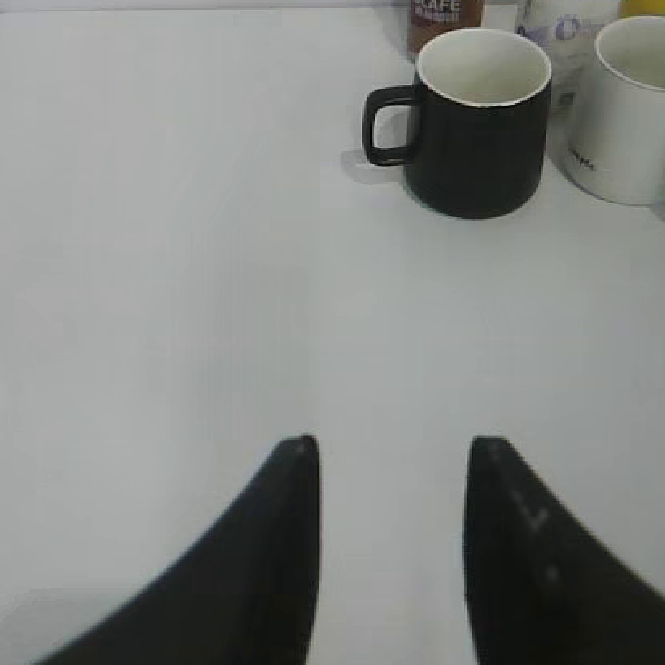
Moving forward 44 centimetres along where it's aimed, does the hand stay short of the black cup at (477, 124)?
no
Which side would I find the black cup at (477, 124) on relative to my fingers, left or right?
Confirmed: right.
